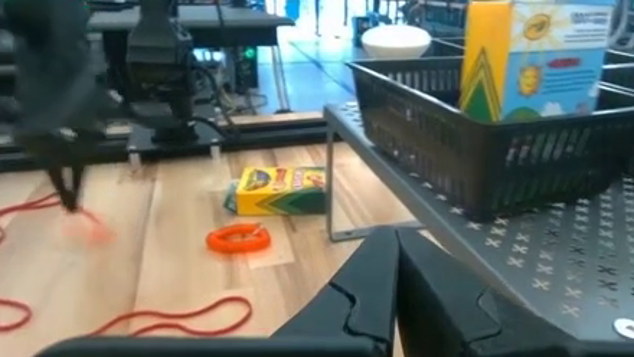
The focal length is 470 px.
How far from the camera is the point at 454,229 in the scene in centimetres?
21.0

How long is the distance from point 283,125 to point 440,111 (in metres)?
0.557

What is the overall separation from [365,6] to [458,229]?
14.330 feet

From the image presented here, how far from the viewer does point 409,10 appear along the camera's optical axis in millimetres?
4289

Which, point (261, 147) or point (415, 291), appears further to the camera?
point (261, 147)

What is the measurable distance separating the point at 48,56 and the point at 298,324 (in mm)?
405

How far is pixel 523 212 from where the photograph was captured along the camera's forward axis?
0.222m

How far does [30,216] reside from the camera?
525 mm

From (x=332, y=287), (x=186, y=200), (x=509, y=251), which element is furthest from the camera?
(x=186, y=200)

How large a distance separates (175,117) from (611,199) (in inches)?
22.50

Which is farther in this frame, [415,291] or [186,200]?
[186,200]

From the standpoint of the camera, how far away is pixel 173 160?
67.6 centimetres

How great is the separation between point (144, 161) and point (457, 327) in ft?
2.177

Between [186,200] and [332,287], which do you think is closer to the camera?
[332,287]

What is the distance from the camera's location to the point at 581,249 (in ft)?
0.625

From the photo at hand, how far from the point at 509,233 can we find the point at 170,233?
14.43 inches

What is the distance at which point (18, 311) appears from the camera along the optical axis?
1.256 feet

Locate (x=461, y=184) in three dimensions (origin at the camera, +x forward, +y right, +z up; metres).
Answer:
(0.218, 0.069, -0.003)

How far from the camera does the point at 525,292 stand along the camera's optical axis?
0.541ft

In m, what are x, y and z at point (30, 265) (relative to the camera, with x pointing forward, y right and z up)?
(0.441, -0.255, -0.078)

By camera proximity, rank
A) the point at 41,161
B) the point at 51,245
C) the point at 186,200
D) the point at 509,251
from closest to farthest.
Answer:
the point at 509,251
the point at 41,161
the point at 51,245
the point at 186,200

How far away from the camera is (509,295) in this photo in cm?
17.0

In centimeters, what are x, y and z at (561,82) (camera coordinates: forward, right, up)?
(20.9, 11.5, 4.5)
